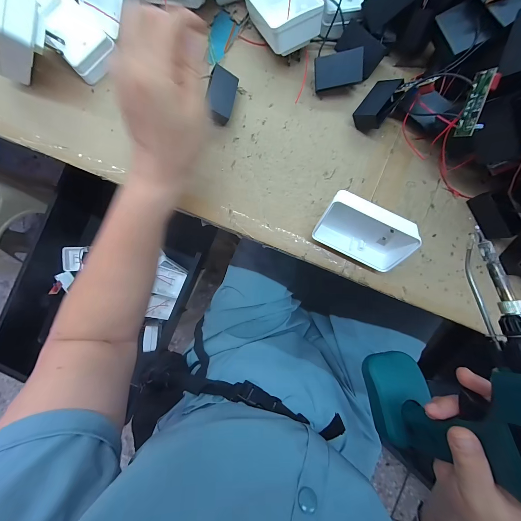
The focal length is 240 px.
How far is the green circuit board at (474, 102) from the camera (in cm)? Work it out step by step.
Opposite edges: (491, 68), (464, 137)
Real size ≈ 6.0 cm
Size in the image = sqrt((491 - 464)^2 + (137 - 68)^2) = 74 px
Distance from the camera = focal length * real size / size in the image = 240 * 6.0 / 74 = 19.5 cm
